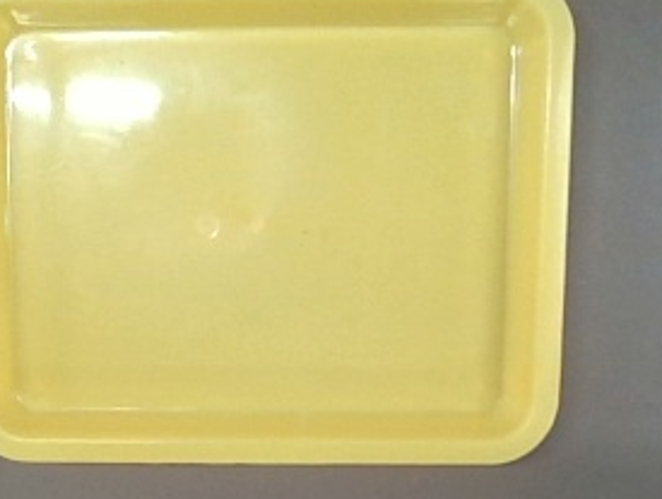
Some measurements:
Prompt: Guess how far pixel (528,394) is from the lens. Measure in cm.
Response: 53.3 cm

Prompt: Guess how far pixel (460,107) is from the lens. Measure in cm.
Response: 54.5 cm

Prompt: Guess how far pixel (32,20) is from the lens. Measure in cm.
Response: 52.0 cm

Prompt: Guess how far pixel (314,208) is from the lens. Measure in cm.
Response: 54.1 cm

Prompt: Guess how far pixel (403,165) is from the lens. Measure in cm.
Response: 54.3 cm

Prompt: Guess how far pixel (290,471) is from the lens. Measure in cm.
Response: 54.1 cm

